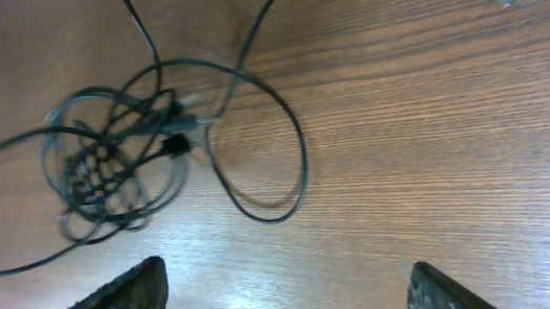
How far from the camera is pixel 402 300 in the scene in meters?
0.227

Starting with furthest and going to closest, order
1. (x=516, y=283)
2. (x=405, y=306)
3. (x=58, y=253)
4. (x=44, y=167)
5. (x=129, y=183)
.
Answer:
1. (x=58, y=253)
2. (x=44, y=167)
3. (x=129, y=183)
4. (x=405, y=306)
5. (x=516, y=283)

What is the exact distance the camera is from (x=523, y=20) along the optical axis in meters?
0.163

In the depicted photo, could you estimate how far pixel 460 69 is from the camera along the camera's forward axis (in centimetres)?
18.2

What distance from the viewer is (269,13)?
23.3cm

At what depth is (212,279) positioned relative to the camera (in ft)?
1.041

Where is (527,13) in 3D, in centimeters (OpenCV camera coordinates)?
(12.6, -7.1, 16.2)

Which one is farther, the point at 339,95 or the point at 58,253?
the point at 58,253

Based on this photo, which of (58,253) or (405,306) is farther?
(58,253)

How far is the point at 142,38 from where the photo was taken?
298 millimetres

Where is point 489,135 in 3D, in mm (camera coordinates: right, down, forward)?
(119, -11, 181)

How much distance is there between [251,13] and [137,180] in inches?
7.88

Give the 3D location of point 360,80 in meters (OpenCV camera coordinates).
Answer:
(0.054, -0.046, 0.211)

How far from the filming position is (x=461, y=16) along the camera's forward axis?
176 millimetres

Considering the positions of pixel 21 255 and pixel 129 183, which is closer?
pixel 129 183

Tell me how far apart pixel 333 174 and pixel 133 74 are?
206 mm

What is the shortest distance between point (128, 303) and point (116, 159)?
307 millimetres

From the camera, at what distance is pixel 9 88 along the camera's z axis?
427 millimetres

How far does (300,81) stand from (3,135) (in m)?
0.441

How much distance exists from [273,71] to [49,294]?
0.480m

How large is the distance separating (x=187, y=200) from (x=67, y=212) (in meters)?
0.206

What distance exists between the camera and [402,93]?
7.87 inches

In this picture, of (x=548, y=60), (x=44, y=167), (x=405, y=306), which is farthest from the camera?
(x=44, y=167)
